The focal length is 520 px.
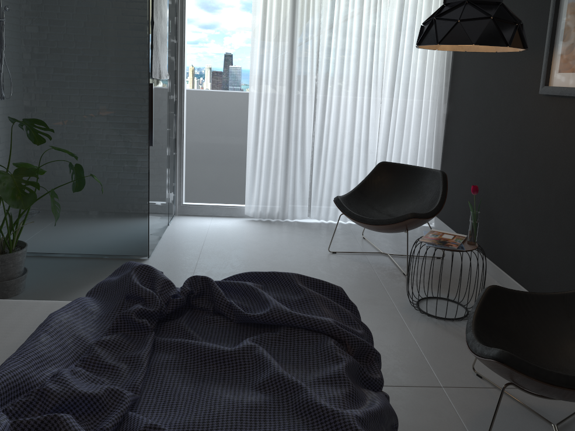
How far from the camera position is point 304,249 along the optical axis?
420 centimetres

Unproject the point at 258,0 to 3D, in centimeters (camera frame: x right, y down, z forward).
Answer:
(-25, -190, 441)

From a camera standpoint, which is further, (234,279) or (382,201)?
(382,201)

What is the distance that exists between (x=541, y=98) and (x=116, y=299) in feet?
9.02

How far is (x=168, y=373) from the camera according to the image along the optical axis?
1.52m

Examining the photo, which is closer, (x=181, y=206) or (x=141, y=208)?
(x=141, y=208)

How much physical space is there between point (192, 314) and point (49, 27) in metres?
2.53

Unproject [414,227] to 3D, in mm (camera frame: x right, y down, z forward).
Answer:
(923, 87, 3783)

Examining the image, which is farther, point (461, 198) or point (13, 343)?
point (461, 198)

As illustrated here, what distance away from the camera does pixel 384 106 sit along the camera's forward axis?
187 inches

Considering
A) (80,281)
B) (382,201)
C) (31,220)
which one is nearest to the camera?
(80,281)

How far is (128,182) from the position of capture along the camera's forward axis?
12.0 feet

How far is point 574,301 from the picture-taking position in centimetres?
234

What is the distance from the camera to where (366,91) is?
4694mm

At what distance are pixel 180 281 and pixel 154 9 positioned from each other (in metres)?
1.87

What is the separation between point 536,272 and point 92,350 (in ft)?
8.88

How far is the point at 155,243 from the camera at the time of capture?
403cm

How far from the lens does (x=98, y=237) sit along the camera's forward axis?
3.74 meters

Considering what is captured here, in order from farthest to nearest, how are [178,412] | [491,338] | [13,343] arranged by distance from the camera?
[491,338] > [13,343] > [178,412]

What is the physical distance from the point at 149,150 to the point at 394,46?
8.00ft

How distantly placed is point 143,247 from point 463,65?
3052 millimetres

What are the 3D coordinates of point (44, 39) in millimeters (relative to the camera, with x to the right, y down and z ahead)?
(-1631, -1179, 3357)

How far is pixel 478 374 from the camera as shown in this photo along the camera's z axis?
2.55 metres
